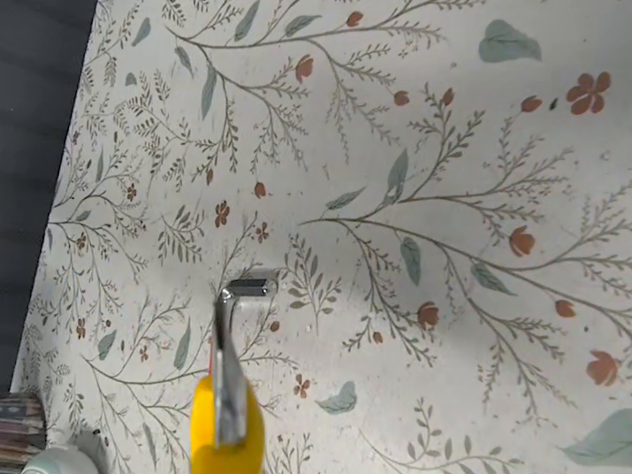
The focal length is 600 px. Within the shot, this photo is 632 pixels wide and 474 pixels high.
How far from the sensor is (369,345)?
30.0 cm

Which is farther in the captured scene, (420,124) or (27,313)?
(27,313)

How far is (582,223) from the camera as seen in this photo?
0.779 ft

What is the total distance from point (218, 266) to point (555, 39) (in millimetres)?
237

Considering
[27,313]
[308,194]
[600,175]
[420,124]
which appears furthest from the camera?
[27,313]

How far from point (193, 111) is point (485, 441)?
0.30m

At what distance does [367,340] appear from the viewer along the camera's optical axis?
0.30m

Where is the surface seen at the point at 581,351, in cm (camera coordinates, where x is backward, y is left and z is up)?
(-23.0, -10.0, -4.1)

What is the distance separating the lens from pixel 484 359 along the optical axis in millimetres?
256

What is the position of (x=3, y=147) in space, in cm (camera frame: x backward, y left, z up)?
(-60.4, 32.4, 8.6)

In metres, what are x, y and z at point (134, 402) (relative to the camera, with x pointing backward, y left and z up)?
(-0.441, 0.138, -0.117)

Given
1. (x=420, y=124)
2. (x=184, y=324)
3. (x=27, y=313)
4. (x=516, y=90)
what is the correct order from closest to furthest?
(x=516, y=90) → (x=420, y=124) → (x=184, y=324) → (x=27, y=313)

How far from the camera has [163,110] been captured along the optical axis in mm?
473

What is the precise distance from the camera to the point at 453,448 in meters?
0.26

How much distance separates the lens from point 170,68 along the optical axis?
0.47 metres

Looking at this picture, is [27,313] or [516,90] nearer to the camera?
[516,90]

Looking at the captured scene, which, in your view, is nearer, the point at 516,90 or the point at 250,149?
the point at 516,90

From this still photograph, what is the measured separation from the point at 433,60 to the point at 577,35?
0.07 meters

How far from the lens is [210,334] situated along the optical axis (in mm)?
380

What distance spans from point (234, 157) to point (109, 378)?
20.6 centimetres

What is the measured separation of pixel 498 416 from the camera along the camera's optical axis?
0.25 m

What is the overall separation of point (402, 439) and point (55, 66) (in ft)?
1.75

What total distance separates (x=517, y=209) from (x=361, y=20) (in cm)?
14.3
